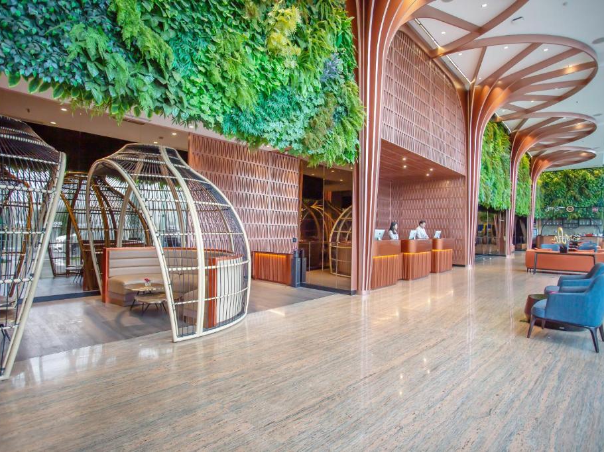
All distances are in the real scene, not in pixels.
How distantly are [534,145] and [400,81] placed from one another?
17503mm

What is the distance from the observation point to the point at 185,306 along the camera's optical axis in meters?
5.72

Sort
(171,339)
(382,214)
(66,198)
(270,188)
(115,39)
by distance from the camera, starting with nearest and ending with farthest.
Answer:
(115,39) → (171,339) → (66,198) → (270,188) → (382,214)

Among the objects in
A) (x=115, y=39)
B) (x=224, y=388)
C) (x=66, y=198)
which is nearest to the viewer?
(x=224, y=388)

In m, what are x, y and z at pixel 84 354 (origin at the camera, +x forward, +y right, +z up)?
(4.16, -2.53, -1.49)

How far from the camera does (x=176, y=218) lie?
9460 millimetres

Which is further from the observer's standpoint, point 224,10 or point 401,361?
point 224,10

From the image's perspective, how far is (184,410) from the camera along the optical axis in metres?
2.91

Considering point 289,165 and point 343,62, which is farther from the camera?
point 289,165

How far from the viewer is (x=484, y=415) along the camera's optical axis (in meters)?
2.88

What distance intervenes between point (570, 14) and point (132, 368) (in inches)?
495

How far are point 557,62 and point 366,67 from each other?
8.47 meters

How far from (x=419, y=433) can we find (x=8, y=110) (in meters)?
9.23

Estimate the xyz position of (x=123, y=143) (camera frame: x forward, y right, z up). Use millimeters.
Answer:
(9785, -4874, 2247)

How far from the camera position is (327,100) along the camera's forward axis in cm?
709

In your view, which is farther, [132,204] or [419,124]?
[419,124]

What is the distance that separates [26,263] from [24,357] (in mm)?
1160

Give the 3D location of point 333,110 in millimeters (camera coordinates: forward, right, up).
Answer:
(7176, 619, 2296)

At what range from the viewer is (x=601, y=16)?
9.46 meters

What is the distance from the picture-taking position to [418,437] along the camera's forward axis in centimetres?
257

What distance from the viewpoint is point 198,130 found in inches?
337

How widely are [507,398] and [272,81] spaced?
16.9ft

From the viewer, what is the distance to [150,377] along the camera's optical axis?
3.55 metres
